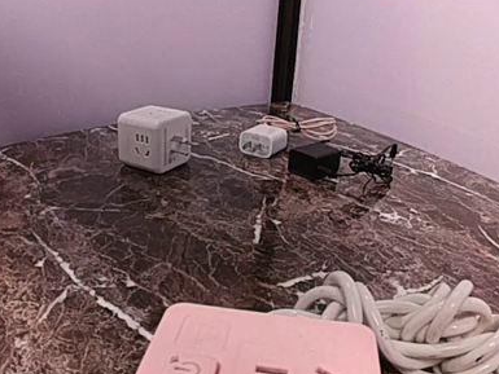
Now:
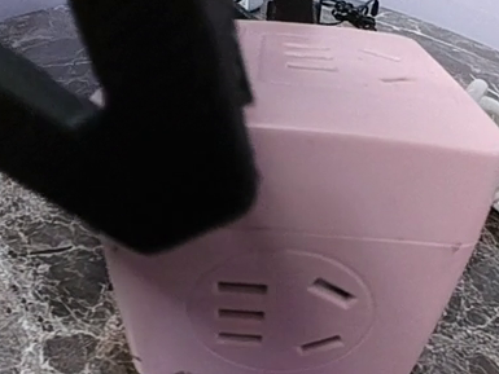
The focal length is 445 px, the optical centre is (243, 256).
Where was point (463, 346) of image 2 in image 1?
out of view
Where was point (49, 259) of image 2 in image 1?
out of view
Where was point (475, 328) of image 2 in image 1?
out of view
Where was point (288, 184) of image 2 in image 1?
out of view
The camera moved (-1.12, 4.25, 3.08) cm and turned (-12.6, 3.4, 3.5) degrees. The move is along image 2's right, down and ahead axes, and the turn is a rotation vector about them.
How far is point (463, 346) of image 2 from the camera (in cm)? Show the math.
In image 1: out of view, so can't triangulate
Estimated depth ≈ 13.9 cm
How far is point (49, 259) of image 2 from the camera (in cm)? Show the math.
In image 1: out of view, so can't triangulate
Estimated depth ≈ 15.8 cm
